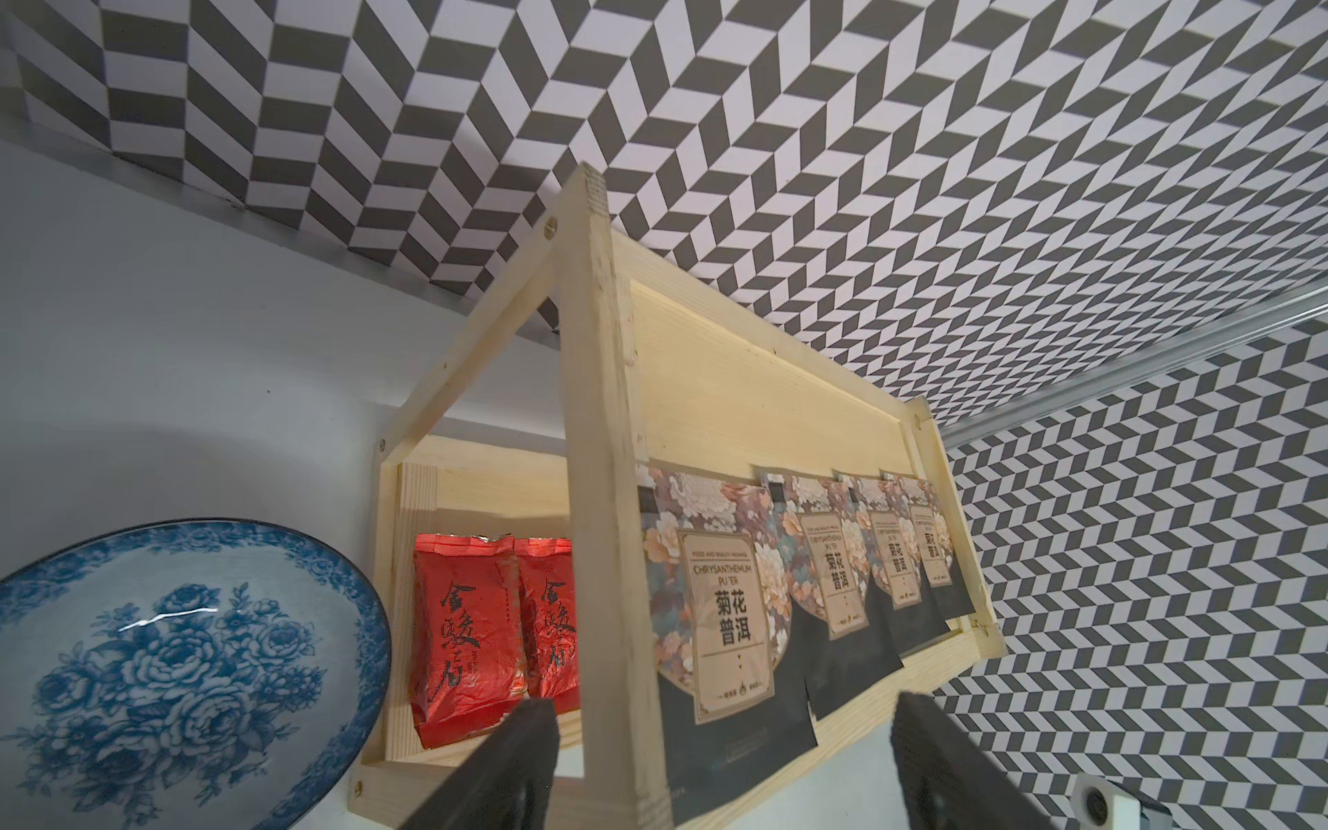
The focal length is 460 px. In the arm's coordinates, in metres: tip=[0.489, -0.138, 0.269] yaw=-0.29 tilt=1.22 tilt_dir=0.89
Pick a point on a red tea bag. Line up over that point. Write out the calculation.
Red tea bag: at (467, 667)
Going straight down, the gripper lands at: (617, 718)
Offset right in the image ~ 0.036 m (as if seen from straight overhead; perspective puts the point's pixel left of the landing spot)
Offset up in the image ~ 0.038 m
Image right, in the arm's axes = (cos(yaw), sin(yaw)) = (cos(-0.29), sin(-0.29)) = (0.958, -0.286)
Image up, in the arm's axes = (-sin(yaw), cos(yaw)) = (0.286, 0.958)
Move = offset right * image right + offset up * image up = 0.036 * (0.958, -0.286) + 0.038 * (0.286, 0.958) = (0.045, 0.026) m
New position = tip + move = (0.489, -0.138) + (0.045, 0.026) = (0.534, -0.112) m
Distance to move = sqrt(0.045**2 + 0.026**2) = 0.052 m
Lined up to begin with (within 0.02 m)? 0.052 >= 0.02, so no
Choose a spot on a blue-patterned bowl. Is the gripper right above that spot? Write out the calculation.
Blue-patterned bowl: at (196, 649)
Going straight down, the gripper lands at: (617, 718)
Offset right in the image ~ -0.077 m
Offset up in the image ~ 0.033 m
Image right, in the arm's axes = (cos(yaw), sin(yaw)) = (cos(-0.29), sin(-0.29)) = (0.958, -0.286)
Image up, in the arm's axes = (-sin(yaw), cos(yaw)) = (0.286, 0.958)
Move = offset right * image right + offset up * image up = -0.077 * (0.958, -0.286) + 0.033 * (0.286, 0.958) = (-0.064, 0.054) m
New position = tip + move = (0.489, -0.138) + (-0.064, 0.054) = (0.425, -0.084) m
Distance to move = sqrt((-0.064)**2 + 0.054**2) = 0.084 m
Lined up (within 0.02 m)? 0.084 >= 0.02, so no
